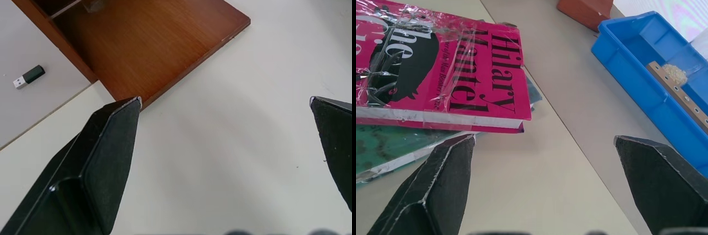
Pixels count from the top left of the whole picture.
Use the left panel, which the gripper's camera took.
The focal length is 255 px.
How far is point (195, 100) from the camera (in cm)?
24.6
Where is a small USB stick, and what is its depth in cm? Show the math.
Pixel: (29, 75)
Edge pixels: (14, 87), (42, 68)
Size in the image = √((42 − 14)² + (87 − 68)²) = 34 px
True size ≈ 3.8 cm
Distance = focal length × true size / size in the image = 255 × 3.8 / 34 = 28.5 cm
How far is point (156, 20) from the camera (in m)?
0.296
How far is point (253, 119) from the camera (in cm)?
22.7
